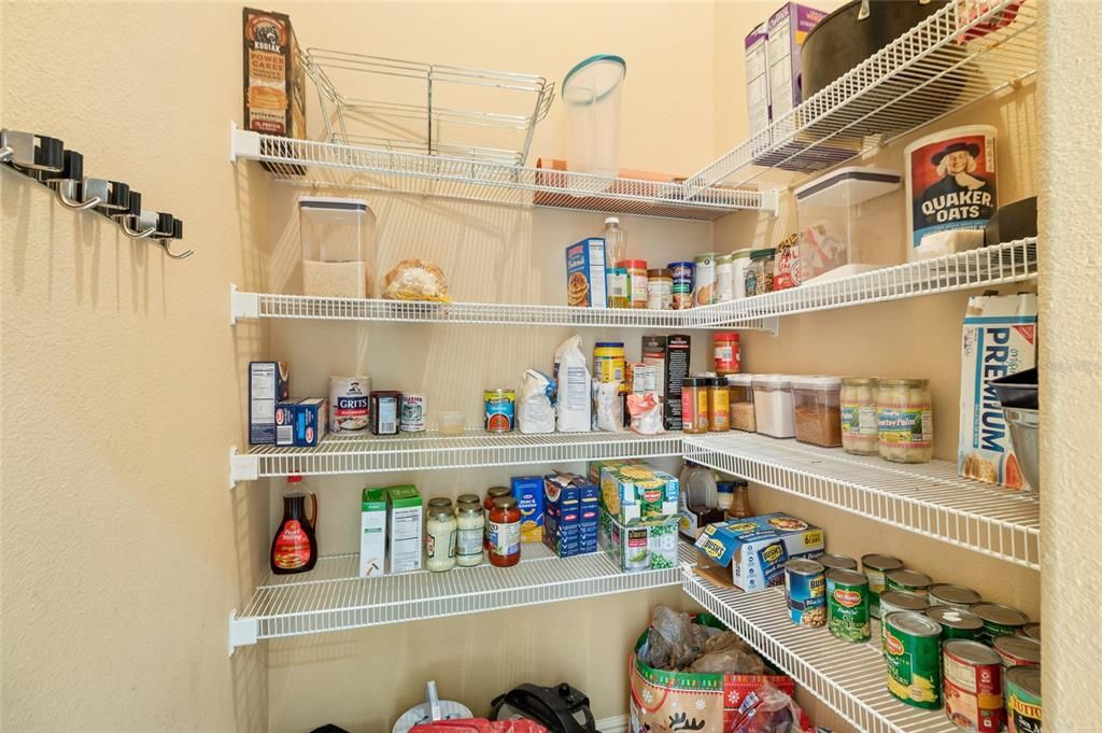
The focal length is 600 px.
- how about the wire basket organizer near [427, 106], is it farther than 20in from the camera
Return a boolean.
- true
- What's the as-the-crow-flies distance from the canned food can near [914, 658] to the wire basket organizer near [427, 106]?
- 40.7in
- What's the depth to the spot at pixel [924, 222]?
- 27.6in
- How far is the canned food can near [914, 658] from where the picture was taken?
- 26.8in
